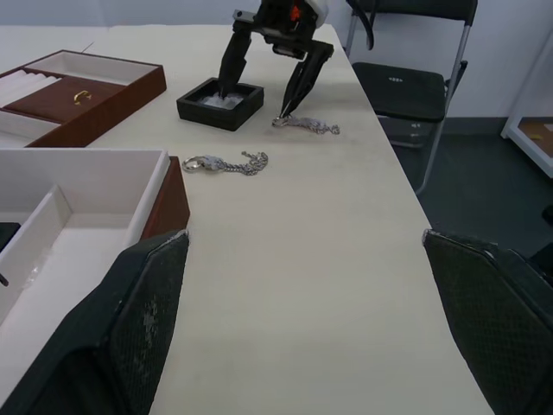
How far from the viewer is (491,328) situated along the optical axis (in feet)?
0.232

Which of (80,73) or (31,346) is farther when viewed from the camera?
(80,73)

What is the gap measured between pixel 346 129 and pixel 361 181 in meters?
0.084

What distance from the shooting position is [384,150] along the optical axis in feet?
1.027

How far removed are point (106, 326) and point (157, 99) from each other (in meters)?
0.382

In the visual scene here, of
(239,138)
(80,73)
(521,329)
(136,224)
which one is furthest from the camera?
(80,73)

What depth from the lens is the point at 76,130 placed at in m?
0.303

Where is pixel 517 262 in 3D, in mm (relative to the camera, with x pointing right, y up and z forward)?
(50, -11, 70)

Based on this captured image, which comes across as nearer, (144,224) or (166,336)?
(166,336)

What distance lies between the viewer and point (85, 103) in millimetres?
319

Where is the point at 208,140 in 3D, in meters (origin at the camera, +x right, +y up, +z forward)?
(-0.064, 0.064, 0.326)

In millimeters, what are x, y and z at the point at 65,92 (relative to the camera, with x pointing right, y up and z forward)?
(-210, 114, 336)

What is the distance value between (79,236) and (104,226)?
16 mm

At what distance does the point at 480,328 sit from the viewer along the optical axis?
0.074 metres

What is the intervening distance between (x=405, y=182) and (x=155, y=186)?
194 millimetres

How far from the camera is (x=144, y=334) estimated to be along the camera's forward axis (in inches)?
2.66

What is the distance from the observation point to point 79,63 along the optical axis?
425 millimetres

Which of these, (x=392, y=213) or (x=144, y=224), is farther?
(x=392, y=213)

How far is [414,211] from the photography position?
0.251 metres

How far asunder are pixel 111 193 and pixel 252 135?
150mm

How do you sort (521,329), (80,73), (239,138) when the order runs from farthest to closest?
1. (80,73)
2. (239,138)
3. (521,329)

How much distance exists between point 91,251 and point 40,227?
0.032 m

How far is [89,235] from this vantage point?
22.6 centimetres
